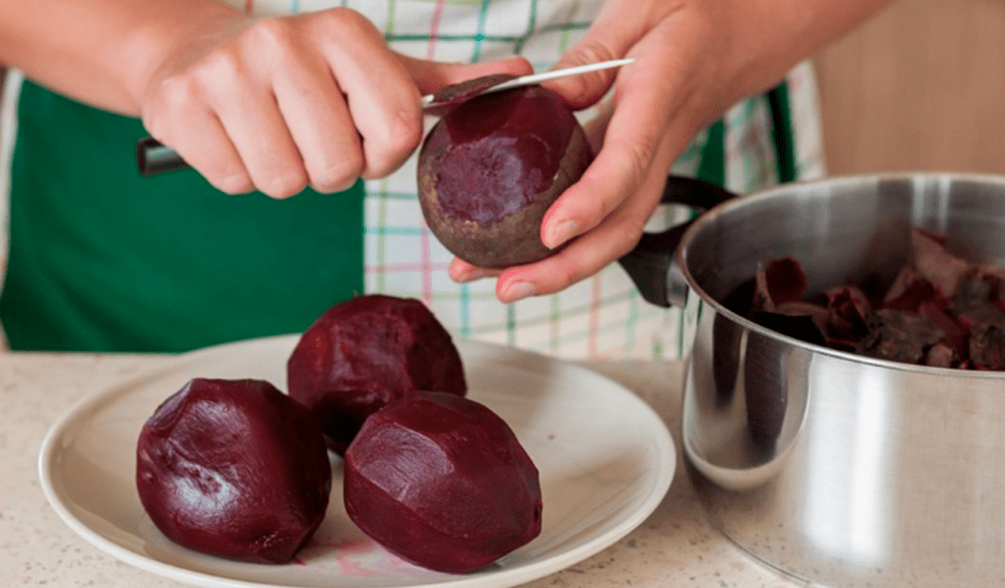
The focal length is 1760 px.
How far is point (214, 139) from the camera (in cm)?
73.6
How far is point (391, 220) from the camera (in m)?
0.973
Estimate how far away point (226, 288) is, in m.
1.004
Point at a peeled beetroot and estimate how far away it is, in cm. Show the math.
Pixel: (441, 483)
Opposite edges: (351, 444), (540, 525)
Apparent size = sqrt((540 - 351)^2 + (525 - 444)^2) = 206 px
Real size ≈ 7.4 cm
Distance = focal length * real size / apparent size = 1760 * 7.4 / 206 = 63.2 cm
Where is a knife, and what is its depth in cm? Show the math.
Pixel: (433, 103)
Opposite edges: (135, 159), (630, 58)
Apparent size = sqrt((630 - 135)^2 + (159 - 58)^2) = 505 px
Real size ≈ 20.8 cm
Distance = focal length * real size / apparent size = 1760 * 20.8 / 505 = 72.5 cm
